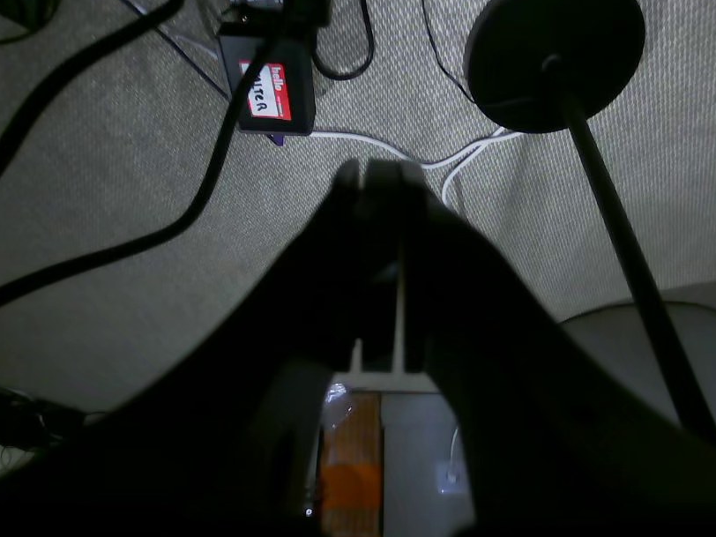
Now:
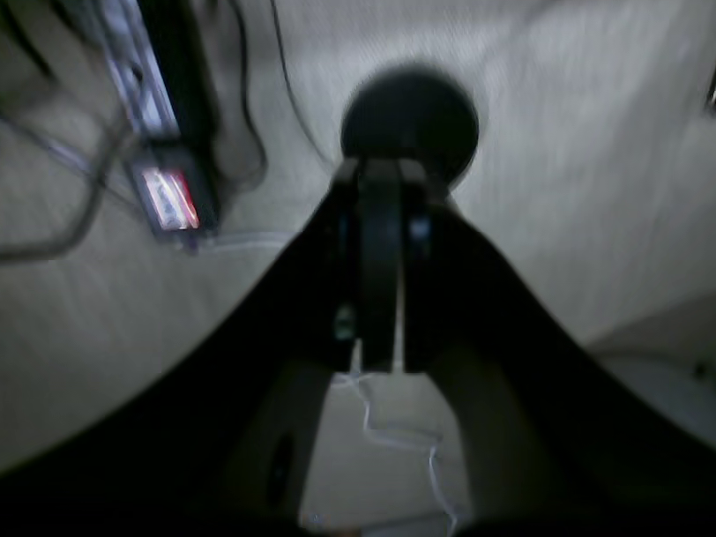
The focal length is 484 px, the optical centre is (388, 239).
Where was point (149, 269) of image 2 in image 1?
[226, 147]
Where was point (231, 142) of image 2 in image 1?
[339, 27]
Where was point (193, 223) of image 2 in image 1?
[284, 115]
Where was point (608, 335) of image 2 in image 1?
[687, 285]
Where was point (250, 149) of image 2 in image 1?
[359, 39]
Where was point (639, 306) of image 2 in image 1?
out of view
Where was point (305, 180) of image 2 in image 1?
[414, 85]
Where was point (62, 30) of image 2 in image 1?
out of view
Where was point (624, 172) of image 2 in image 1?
out of view
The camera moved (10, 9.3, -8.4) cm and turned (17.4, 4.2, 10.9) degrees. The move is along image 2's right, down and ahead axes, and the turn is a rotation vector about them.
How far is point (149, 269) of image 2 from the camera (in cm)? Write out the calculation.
Same point in image 1: (226, 147)
Lens distortion: small
With the camera's turn undone = (226, 147) rotated by (-17.4, -4.2, -10.9) degrees = (185, 331)
Disparity in y = 331 - 269 = 62 px
Pixels from centre = 331 - 239 = 92 px
Depth = (focal length * move down - pixels from centre * move ahead) / disparity = (484 * 9.3 - 92 * (-8.4)) / 62 = (4501.2 - (-772.8)) / 62 = 5274 / 62 = 85.1 cm
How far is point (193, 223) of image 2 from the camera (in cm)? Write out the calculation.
Same point in image 1: (284, 115)
Lens distortion: small
With the camera's turn undone = (284, 115) rotated by (-17.4, -4.2, -10.9) degrees = (241, 288)
Disparity in y = 288 - 223 = 65 px
Pixels from centre = 288 - 239 = 49 px
Depth = (focal length * move down - pixels from centre * move ahead) / disparity = (484 * 9.3 - 49 * (-8.4)) / 65 = (4501.2 - (-411.6)) / 65 = 4912.8 / 65 = 75.6 cm
